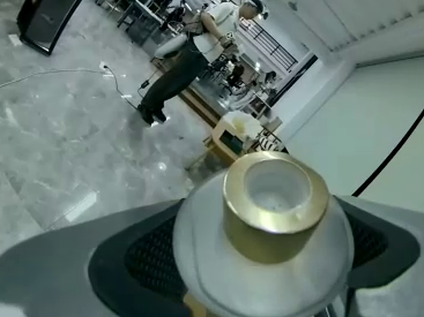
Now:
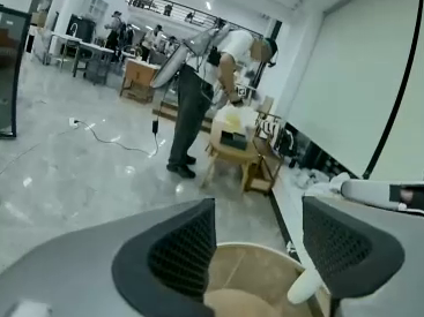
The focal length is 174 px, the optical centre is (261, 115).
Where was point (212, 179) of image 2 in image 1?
[198, 167]
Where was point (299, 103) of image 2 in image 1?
[304, 134]
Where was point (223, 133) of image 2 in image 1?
[225, 132]
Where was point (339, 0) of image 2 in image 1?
[373, 58]
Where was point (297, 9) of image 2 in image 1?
[335, 52]
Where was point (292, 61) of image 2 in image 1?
[313, 95]
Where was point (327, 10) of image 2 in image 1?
[360, 63]
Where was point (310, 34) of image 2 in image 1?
[338, 77]
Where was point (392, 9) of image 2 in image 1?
[413, 84]
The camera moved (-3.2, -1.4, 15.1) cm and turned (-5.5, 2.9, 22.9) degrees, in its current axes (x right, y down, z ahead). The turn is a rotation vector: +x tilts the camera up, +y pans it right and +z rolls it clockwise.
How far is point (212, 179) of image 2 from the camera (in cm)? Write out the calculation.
Match in image 1: (198, 167)
Lens distortion: small
Without the rotation = (198, 167) rotated by (5.5, -2.9, -22.9) degrees = (212, 172)
Disparity in y = 172 - 179 = -7 px, too small to triangulate
Depth ≈ 176.9 cm
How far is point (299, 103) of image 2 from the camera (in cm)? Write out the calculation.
Match in image 1: (304, 134)
Lens distortion: small
Without the rotation = (304, 134) rotated by (5.5, -2.9, -22.9) degrees = (296, 101)
Disparity in x = 296 - 299 = -3 px, too small to triangulate
Depth ≈ 243.5 cm
